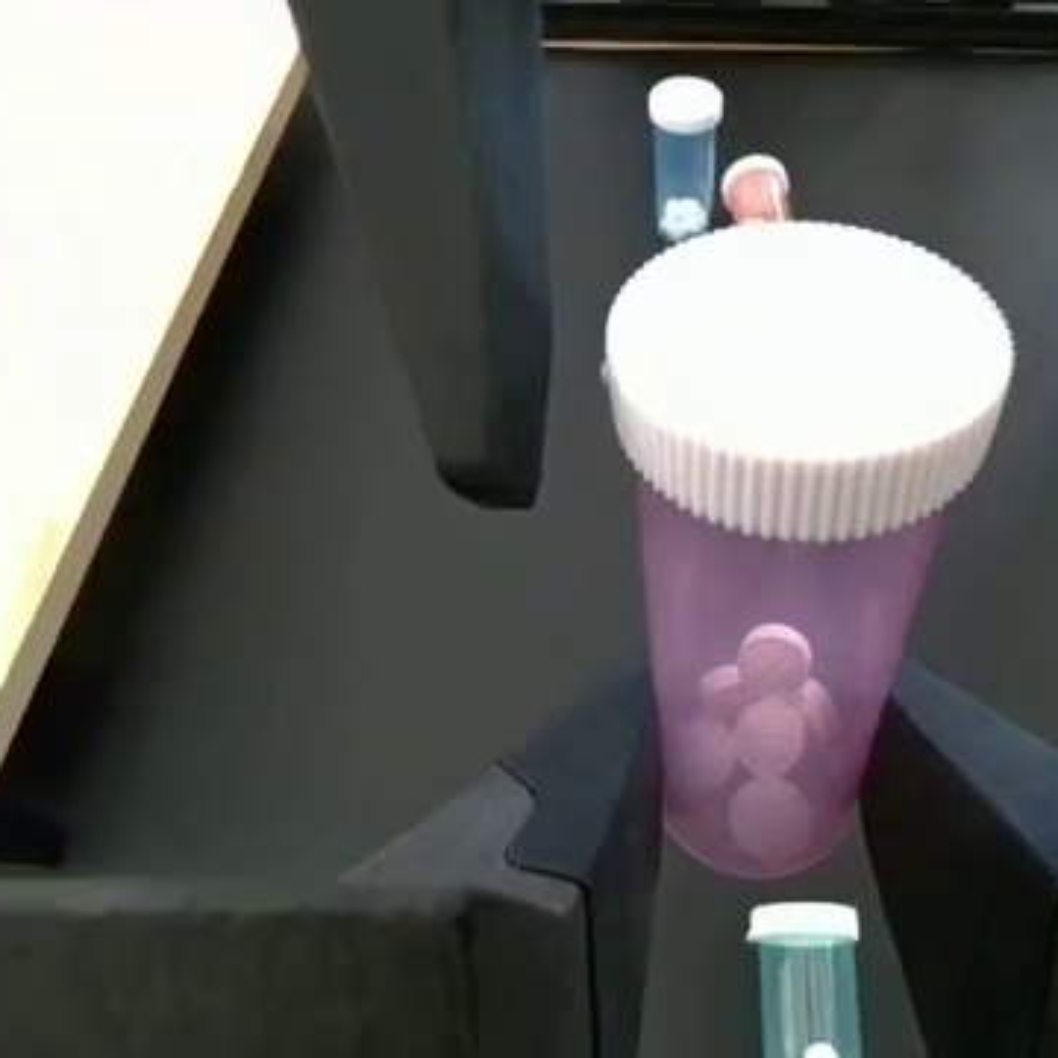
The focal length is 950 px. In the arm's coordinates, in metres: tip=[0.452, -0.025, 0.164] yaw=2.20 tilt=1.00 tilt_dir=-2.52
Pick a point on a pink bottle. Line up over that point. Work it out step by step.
Pink bottle: pixel (806, 371)
Going straight down, the gripper lands at: (762, 703)
Offset right in the picture ≈ -0.001 m
Offset up in the picture ≈ -0.004 m
Picture right, in the arm's axes = (cos(yaw), sin(yaw)) = (cos(2.20), sin(2.20)) = (-0.589, 0.808)
Picture up, in the arm's axes = (-sin(yaw), cos(yaw)) = (-0.808, -0.589)
Move = offset right × picture right + offset up × picture up = -0.001 × (-0.589, 0.808) + (-0.004) × (-0.808, -0.589) = (0.004, 0.002) m
New position = tip + move = (0.452, -0.025) + (0.004, 0.002) = (0.456, -0.023) m
Length of the move = √(0.004² + 0.002²) = 0.004 m
Lined up before the move (within 0.02 m)? 0.004 < 0.02, so yes
